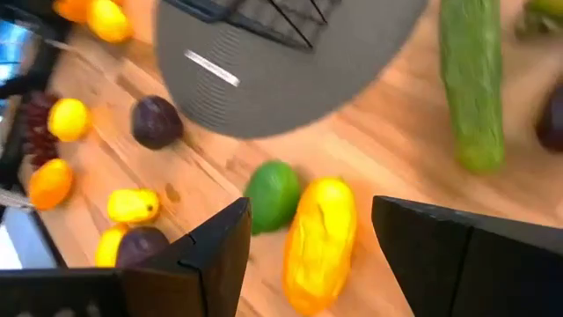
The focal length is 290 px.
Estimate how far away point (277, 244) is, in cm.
28.5
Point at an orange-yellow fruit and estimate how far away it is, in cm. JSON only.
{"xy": [51, 177], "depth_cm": 45.4}
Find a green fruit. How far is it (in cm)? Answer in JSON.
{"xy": [273, 192], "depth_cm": 24.0}
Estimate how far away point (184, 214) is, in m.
0.353
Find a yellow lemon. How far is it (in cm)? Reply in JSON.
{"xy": [69, 117], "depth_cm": 45.9}
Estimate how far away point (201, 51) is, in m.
0.361
